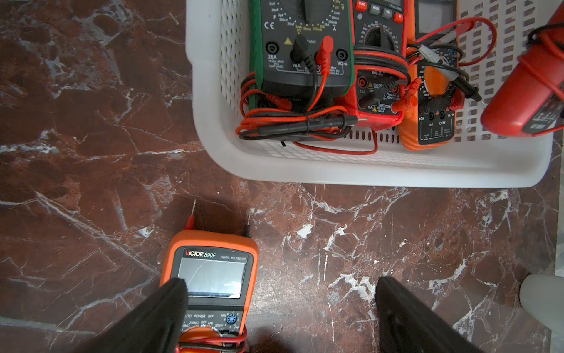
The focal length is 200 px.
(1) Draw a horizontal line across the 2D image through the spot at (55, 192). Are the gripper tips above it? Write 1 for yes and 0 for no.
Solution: 0
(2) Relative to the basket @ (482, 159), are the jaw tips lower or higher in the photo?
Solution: lower
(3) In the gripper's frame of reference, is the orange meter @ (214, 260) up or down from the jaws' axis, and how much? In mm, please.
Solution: down 54
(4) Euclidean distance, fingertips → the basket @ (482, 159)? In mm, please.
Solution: 289
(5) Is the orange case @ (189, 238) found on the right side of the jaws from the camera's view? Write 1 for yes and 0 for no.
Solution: 0
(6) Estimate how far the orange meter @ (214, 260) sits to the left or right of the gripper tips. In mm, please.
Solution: left 59
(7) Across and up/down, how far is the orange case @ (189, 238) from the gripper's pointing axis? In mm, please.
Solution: left 79, then down 34
